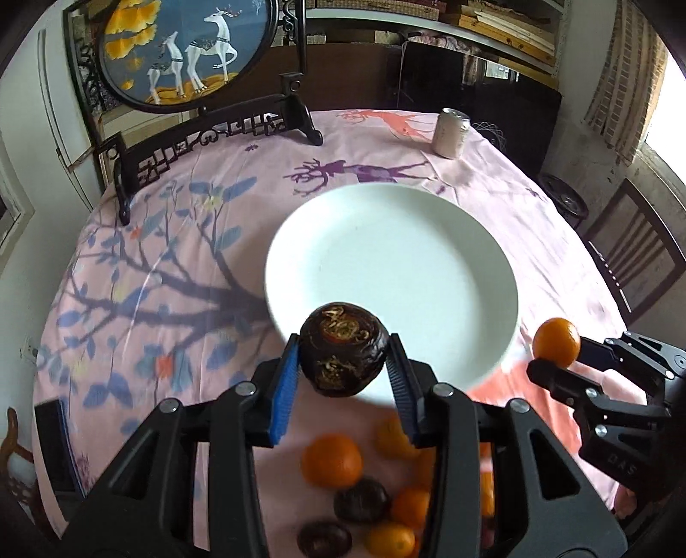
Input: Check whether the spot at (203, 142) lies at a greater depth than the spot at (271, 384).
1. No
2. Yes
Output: 2
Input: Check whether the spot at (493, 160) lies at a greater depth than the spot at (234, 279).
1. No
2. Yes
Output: 2
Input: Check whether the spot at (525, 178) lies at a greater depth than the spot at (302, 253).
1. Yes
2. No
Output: 1
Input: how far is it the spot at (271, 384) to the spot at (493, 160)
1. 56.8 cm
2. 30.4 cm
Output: 1
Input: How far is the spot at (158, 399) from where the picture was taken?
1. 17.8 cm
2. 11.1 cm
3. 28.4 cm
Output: 1
